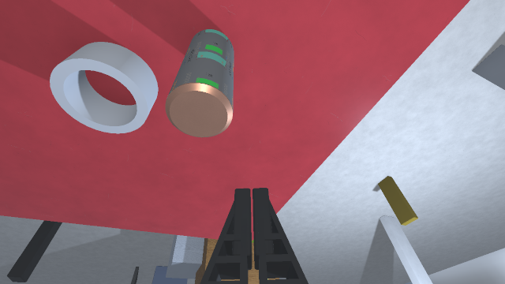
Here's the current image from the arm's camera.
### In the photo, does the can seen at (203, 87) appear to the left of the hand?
Yep

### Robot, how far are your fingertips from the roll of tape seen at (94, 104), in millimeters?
Looks like 280 millimeters.

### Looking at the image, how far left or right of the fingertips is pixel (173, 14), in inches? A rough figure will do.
It's 3 inches to the left.

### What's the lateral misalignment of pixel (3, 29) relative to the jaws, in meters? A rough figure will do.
Around 0.27 meters to the left.

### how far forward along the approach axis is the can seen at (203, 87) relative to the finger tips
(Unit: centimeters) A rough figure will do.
Approx. 8 centimeters.

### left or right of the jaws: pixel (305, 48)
Right, as far as I can tell.

